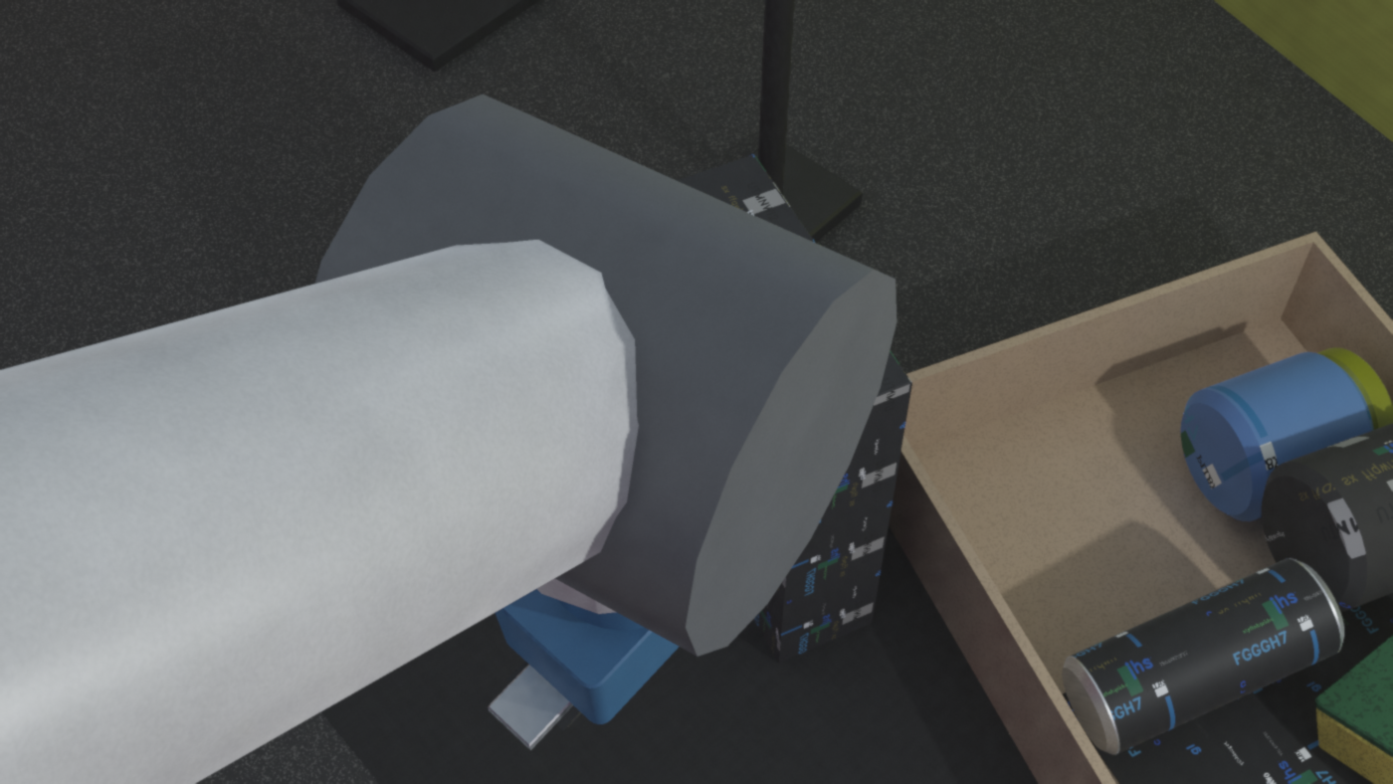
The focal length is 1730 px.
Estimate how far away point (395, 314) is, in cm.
26.6
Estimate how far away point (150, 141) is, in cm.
118.0
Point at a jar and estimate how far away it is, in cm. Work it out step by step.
Pixel: (1277, 422)
Endpoints: (1194, 478), (1361, 359)
Size in pixels = sqrt((1361 - 1194)^2 + (478 - 359)^2) = 205 px
Real size ≈ 11.2 cm
Depth = focal length * real size / size in pixels = 1730 * 11.2 / 205 = 94.5 cm
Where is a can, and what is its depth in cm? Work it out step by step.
Pixel: (1203, 655)
Endpoints: (1074, 713), (1332, 596)
Size in pixels = sqrt((1332 - 1074)^2 + (713 - 596)^2) = 283 px
Real size ≈ 14.0 cm
Depth = focal length * real size / size in pixels = 1730 * 14.0 / 283 = 85.6 cm
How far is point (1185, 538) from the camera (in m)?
0.99
